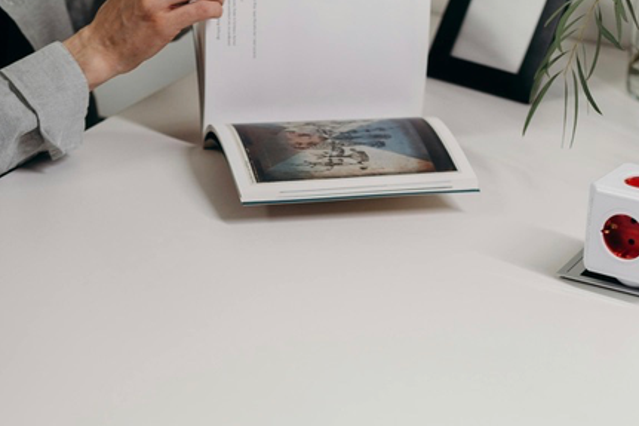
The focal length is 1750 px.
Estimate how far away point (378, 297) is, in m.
1.346
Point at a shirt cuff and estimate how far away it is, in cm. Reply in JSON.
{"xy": [54, 95], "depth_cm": 154.3}
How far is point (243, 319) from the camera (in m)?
1.317
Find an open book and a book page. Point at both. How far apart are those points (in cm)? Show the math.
Open book: at (323, 67), depth ≈ 160.7 cm
Book page: at (344, 159), depth ≈ 150.7 cm
Offset in the image plane ≈ 8.2 cm
Depth offset = 160.7 - 150.7 = 10.0 cm
Distance = √(offset in the image plane² + depth offset²) = √(8.2² + 10.0²) = 12.9 cm
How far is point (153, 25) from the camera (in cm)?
158.8
